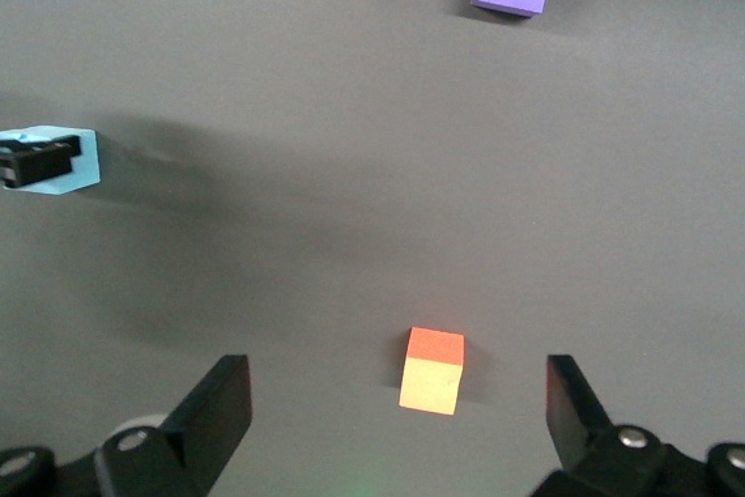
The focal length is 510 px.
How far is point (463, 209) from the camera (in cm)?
54.4
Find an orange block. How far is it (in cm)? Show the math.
Position in the image: (435, 372)
Opposite edges: (425, 410), (439, 332)
Apparent span = √((439 - 425)² + (410 - 332)²) = 79 px
True span ≈ 8.4 cm
Distance = focal length × true span / apparent span = 510 × 8.4 / 79 = 54.2 cm
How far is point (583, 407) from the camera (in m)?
0.119
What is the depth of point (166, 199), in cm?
56.8
